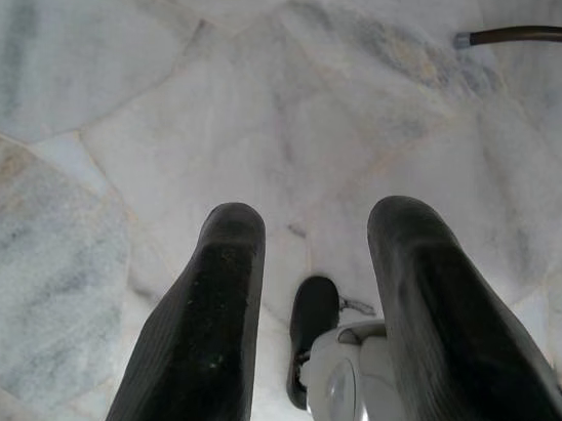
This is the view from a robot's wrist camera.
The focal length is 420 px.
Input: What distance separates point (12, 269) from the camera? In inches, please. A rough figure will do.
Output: 26 in
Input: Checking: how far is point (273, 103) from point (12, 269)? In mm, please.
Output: 489 mm
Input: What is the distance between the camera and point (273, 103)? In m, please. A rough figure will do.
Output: 0.68 m
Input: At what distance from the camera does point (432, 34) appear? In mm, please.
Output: 703 mm
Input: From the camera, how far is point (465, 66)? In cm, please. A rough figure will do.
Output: 70 cm
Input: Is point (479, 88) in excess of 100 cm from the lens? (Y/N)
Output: N
